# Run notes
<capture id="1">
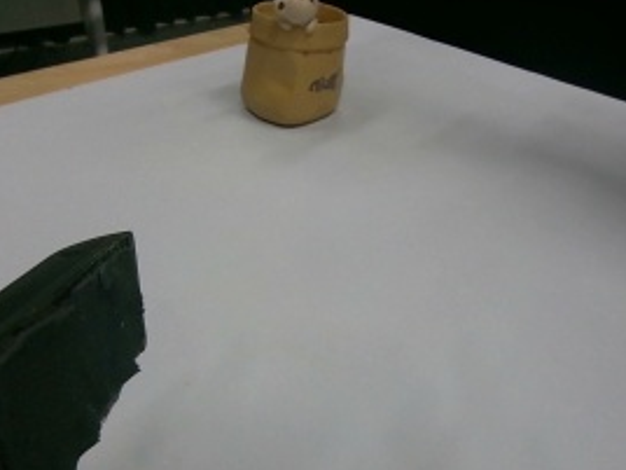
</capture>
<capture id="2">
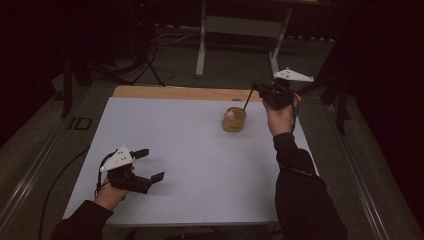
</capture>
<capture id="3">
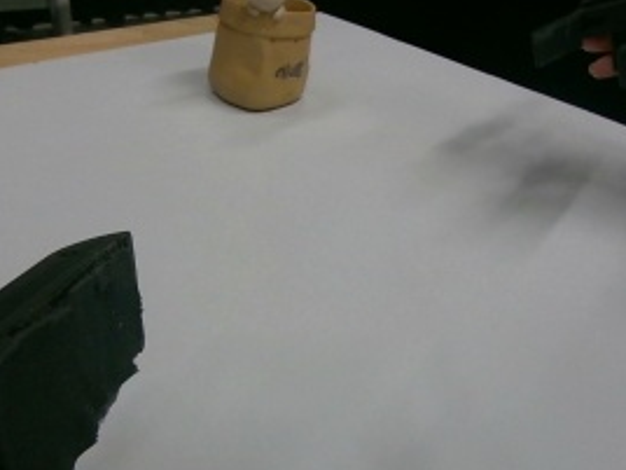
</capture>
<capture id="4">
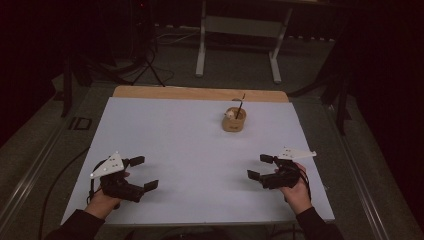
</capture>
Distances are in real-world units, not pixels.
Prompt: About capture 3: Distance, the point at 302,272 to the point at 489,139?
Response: Best guess: 10.3 in.

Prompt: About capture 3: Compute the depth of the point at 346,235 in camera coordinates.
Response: It's roughly 11.9 in from the lens.

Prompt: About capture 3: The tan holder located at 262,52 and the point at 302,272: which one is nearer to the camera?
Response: Should be the point at 302,272.

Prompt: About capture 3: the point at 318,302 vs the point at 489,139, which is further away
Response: Looks like the point at 489,139.

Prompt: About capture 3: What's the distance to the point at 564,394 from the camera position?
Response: Around 9.0 in.

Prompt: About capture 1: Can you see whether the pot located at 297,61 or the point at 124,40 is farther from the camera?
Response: The point at 124,40 lies farther out.

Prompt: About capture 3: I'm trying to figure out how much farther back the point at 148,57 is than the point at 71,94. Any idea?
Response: I'd say 3.3 in.

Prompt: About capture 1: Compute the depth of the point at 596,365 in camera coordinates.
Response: The depth is 9.3 in.

